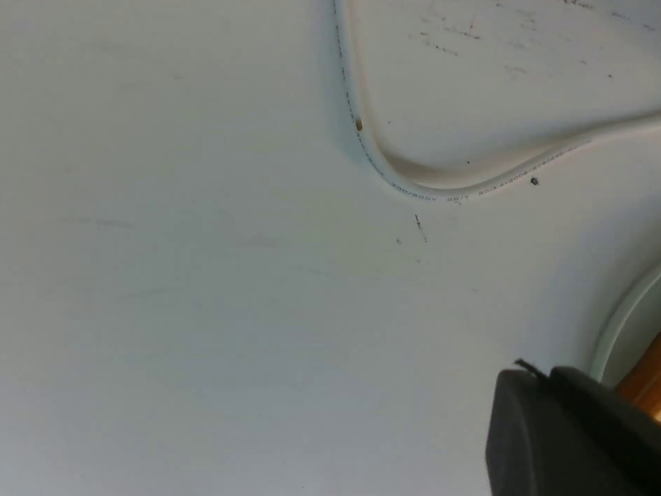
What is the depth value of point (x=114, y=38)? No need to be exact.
263 millimetres
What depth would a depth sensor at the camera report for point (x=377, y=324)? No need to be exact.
304 millimetres
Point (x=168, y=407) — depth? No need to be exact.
285 millimetres
